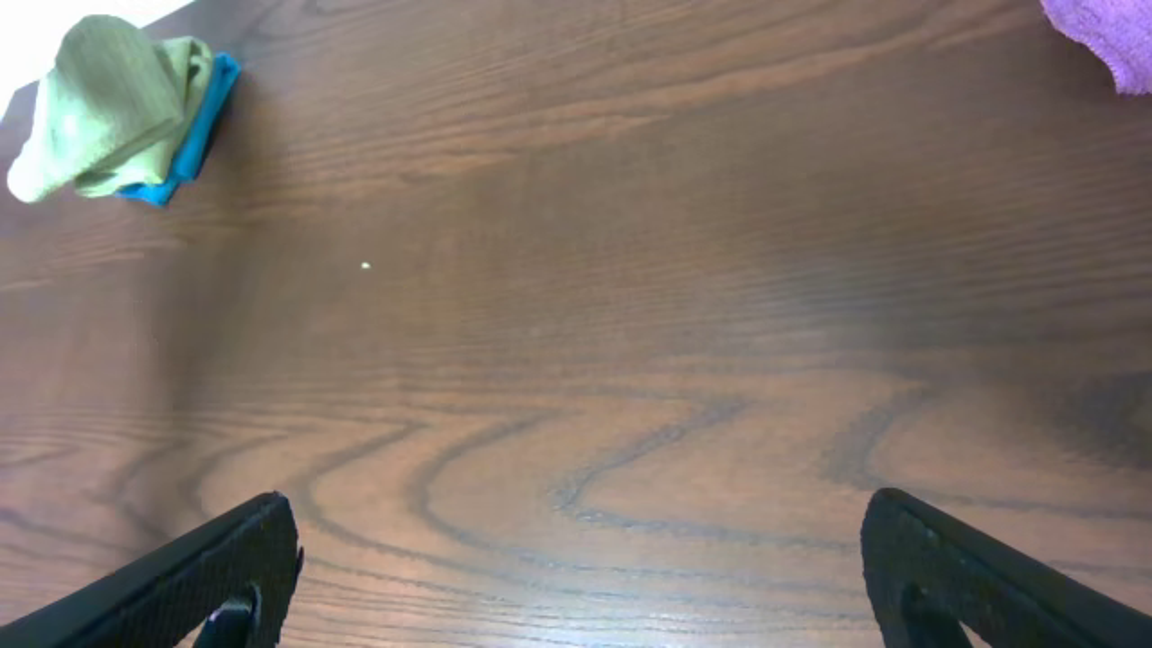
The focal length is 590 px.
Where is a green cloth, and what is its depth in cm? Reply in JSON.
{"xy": [121, 89], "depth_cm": 52.8}
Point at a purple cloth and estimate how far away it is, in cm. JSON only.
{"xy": [1118, 44], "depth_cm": 25.5}
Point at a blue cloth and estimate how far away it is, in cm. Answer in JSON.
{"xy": [153, 195], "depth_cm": 55.9}
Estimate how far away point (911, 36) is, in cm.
31.3
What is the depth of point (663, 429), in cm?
30.3
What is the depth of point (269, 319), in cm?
45.6
